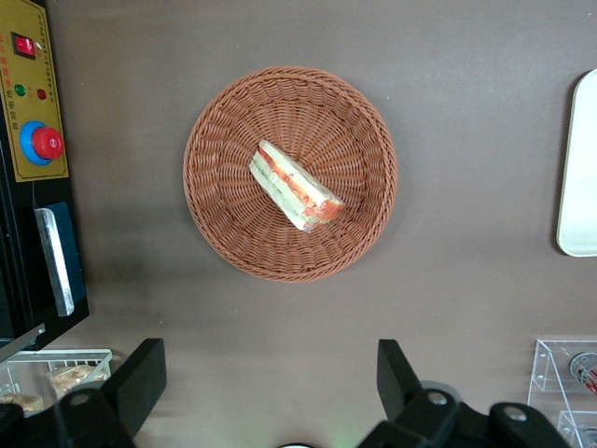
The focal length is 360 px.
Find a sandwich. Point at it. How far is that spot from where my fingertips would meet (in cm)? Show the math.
Where the fingertips would meet: at (274, 344), depth: about 16.3 cm
Sandwich: at (294, 187), depth: about 45.1 cm
Ahead = object depth - fingertip depth = 45.1 - 16.3 = 28.8 cm
Right of the fingertips: about 0.4 cm
Down from the fingertips: about -10.4 cm
Total distance = sqrt(ahead^2 + right^2 + down^2) = sqrt(28.8^2 + 0.4^2 + (-10.4)^2) = 30.6 cm
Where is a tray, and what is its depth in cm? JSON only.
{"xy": [579, 167], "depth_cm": 50.9}
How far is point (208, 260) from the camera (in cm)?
58.9
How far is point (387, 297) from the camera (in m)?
0.585
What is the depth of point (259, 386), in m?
0.647
